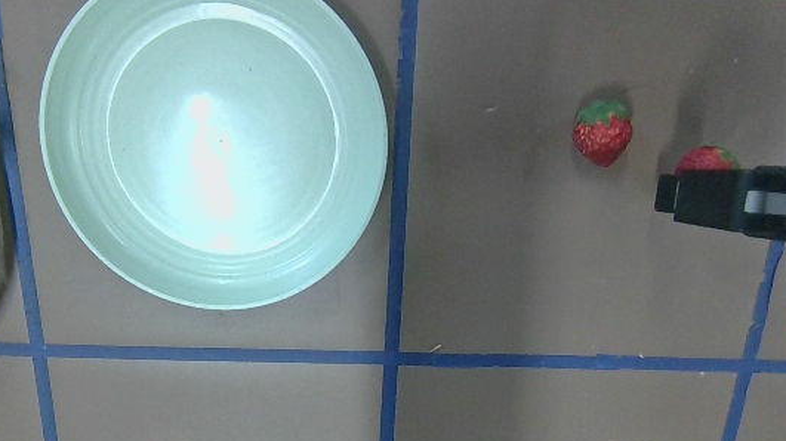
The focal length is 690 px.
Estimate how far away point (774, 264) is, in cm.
44.0
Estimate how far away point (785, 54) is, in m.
0.395
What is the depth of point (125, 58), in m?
0.392
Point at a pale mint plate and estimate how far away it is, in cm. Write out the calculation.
Position in the image: (215, 136)
Edges: (40, 132), (387, 132)
Apparent span = 387 - 40 = 347 px
Real span ≈ 19.6 cm
Distance from the camera = focal length · real span / apparent span = 690 · 19.6 / 347 = 39.0 cm
